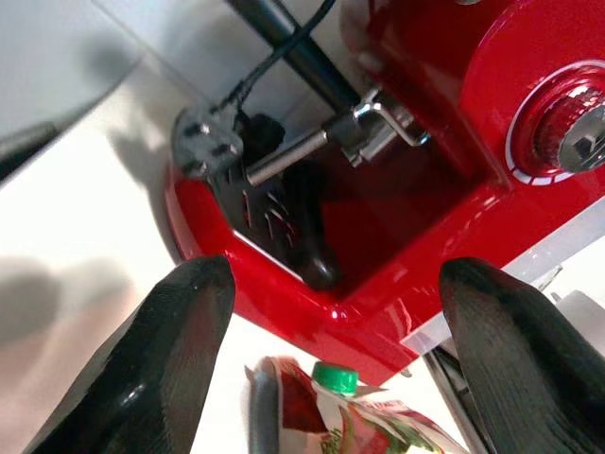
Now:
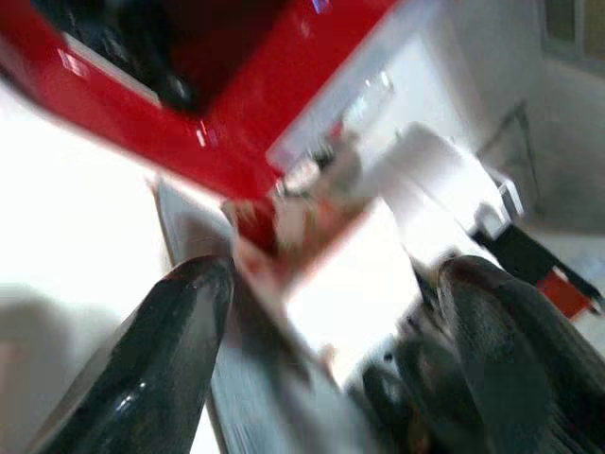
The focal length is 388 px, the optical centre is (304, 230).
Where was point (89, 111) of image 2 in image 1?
[240, 295]
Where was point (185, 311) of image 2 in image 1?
on the gripper
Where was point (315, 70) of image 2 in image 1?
hidden
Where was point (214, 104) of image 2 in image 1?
[354, 291]
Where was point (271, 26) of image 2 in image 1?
[425, 230]
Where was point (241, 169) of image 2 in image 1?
[370, 348]
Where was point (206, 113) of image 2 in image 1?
[345, 298]
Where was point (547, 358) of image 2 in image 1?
on the gripper
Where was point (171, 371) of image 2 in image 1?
on the gripper
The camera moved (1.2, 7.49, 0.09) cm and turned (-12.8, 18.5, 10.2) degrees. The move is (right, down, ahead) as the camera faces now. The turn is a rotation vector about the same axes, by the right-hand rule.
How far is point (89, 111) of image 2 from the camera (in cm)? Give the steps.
In image 1: (240, 295)
Lens distortion: small
Without the rotation = (240, 295) rotated by (12.8, -18.5, -10.2) degrees = (108, 233)
Disparity in y = 233 - 111 = 122 px
Pixels from centre = 233 - 230 = 3 px
Depth = (focal length * move down - pixels from centre * move ahead) / disparity = (388 * 7.49 - 3 * 0.09) / 122 = (2906.12 - 0.27) / 122 = 2905.85 / 122 = 23.8 cm
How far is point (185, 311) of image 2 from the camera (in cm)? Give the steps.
In image 1: it moves with the camera, so can't triangulate
Depth by eye ~ 7.1 cm
